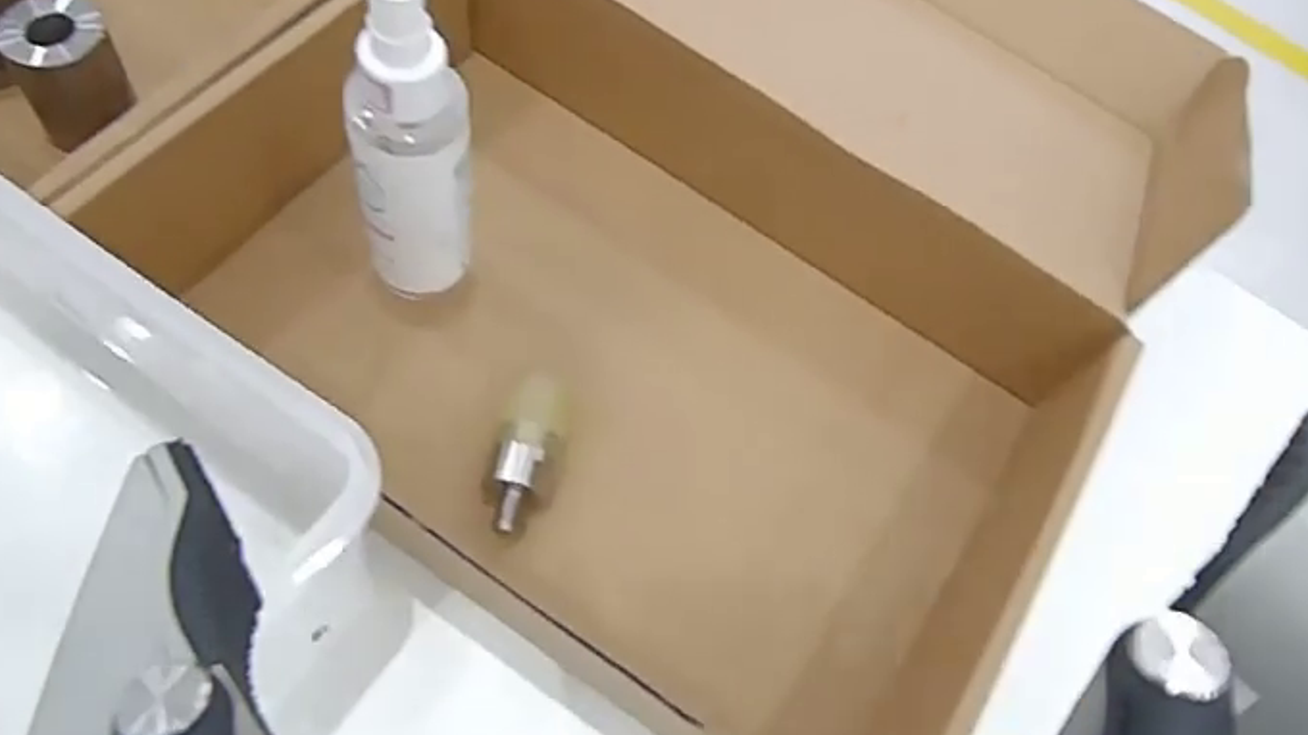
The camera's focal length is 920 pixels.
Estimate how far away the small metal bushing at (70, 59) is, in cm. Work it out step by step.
Actual span ~ 3.8 cm
Edge pixels: (22, 90), (108, 36)
Span in the image = sqrt((108 - 22)**2 + (90 - 36)**2) = 102 px
Depth = focal length * actual span / span in the image = 920 * 3.8 / 102 = 34.3 cm
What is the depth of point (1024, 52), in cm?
50.6
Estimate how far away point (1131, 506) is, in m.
0.40
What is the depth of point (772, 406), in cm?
37.8
